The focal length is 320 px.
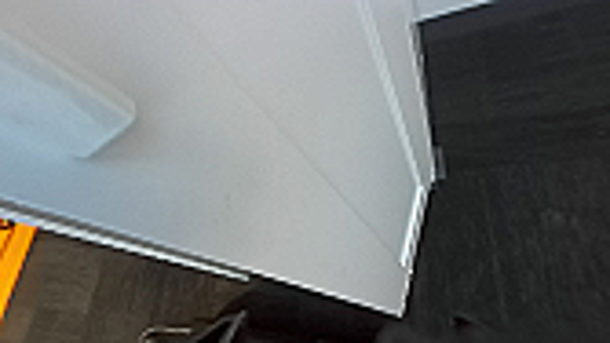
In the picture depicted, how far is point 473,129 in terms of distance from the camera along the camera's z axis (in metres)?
0.94

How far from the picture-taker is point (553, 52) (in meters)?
0.94

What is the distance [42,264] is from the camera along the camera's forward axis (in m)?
1.49

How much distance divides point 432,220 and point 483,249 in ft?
0.46

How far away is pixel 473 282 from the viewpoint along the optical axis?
0.79 m

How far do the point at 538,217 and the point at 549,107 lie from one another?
31.6 cm

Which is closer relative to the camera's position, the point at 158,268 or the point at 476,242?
the point at 476,242

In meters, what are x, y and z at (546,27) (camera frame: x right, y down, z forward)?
(0.730, -0.437, 0.978)

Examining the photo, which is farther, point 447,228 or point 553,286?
point 447,228

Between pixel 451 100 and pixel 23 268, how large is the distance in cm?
205.7

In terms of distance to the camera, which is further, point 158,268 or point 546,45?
point 158,268

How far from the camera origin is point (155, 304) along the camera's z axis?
1132mm

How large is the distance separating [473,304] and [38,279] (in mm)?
1809

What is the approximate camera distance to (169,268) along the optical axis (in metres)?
1.18

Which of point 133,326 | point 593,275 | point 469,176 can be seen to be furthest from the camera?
point 133,326

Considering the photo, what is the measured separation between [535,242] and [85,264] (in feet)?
5.39

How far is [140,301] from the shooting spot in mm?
1164

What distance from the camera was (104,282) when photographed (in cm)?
127.8

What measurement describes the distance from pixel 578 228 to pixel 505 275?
0.19 m

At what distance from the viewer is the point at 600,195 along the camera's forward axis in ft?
2.46

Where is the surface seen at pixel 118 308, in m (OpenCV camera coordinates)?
(-0.712, 0.524, 1.192)

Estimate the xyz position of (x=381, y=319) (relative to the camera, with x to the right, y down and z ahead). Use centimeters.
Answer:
(20.0, 38.7, 83.1)

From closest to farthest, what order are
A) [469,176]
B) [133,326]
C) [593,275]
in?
[593,275] → [469,176] → [133,326]
